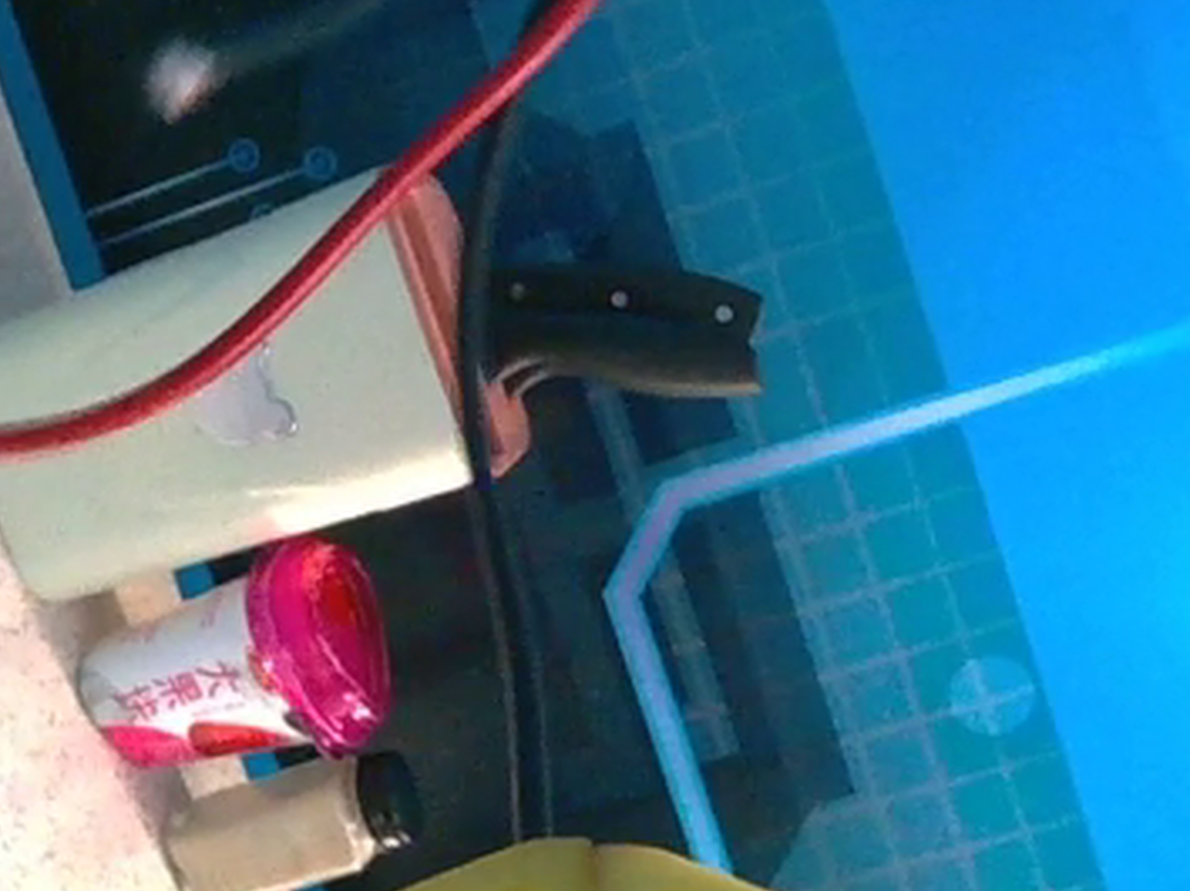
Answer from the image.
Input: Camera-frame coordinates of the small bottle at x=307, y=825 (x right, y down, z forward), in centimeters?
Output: (-11.5, 17.0, 56.9)
